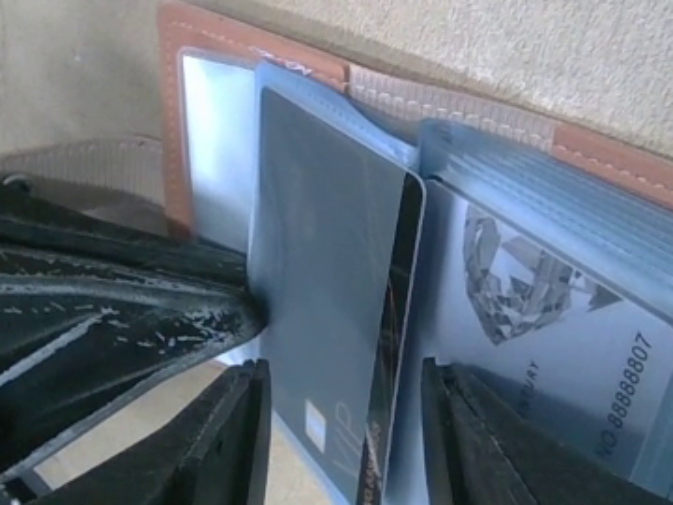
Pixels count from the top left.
1. From pixel [253, 148], how far is pixel [122, 19] in inches? Digits only.
2.5
2. I need to know which of pixel [122, 19] and pixel [253, 148] is farther from the camera.
pixel [122, 19]
3. From the camera, how far is pixel [152, 135] in inches? Digits only.
8.7
4. In terms of distance to the camera, which is greater: pixel [247, 242] or pixel [62, 178]?
pixel [62, 178]
5. Along the viewing direction, how far away is pixel [412, 300] in inches? Digits only.
5.9
6. camera to pixel [572, 128] distance pls
(in inches) Digits only.
5.5
7. Length of the straight line joining pixel [572, 128] and pixel [247, 242] in inches? Digits only.
3.4
